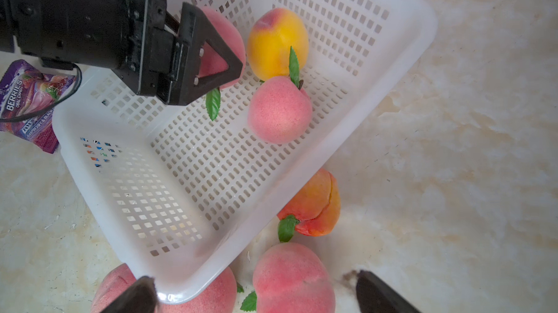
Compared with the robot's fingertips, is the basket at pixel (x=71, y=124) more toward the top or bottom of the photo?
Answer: The basket at pixel (x=71, y=124) is nearer the top of the photo than the robot's fingertips.
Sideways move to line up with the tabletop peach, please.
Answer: 31 millimeters to the right, approximately.
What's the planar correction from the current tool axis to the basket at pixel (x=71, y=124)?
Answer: Move 213 millimeters to the left and 24 millimeters up.
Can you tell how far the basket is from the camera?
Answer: The basket sits about 238 millimeters away.
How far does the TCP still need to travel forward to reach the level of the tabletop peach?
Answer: About 53 millimeters along the axis.
